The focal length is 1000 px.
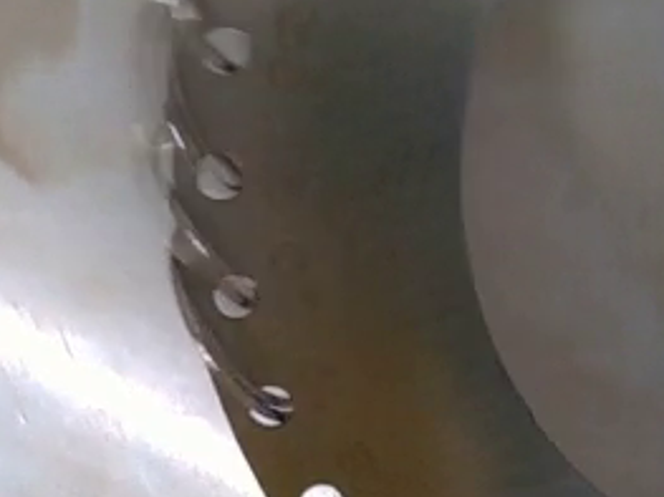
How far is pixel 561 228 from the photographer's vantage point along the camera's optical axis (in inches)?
4.37

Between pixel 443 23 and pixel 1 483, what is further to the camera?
pixel 1 483

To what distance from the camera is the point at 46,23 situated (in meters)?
0.110

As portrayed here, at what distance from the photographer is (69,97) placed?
0.369ft

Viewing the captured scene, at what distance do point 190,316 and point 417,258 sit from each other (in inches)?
1.08

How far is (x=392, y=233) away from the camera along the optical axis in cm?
11.0

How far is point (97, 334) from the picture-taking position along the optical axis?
0.394ft

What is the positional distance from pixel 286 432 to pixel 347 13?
48mm

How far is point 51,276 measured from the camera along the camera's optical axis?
118mm

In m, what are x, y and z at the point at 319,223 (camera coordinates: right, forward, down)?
(-0.001, 0.110, -0.003)

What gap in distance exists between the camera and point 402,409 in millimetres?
115

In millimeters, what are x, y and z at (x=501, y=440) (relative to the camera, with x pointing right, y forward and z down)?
(20, 116, 22)

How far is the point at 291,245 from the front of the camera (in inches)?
4.36

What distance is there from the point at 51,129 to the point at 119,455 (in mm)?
42

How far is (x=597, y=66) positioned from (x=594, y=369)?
34mm

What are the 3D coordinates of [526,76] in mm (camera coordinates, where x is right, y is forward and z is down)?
(20, 107, -18)

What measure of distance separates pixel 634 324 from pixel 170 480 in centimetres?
6.0

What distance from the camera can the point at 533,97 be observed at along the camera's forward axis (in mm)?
108
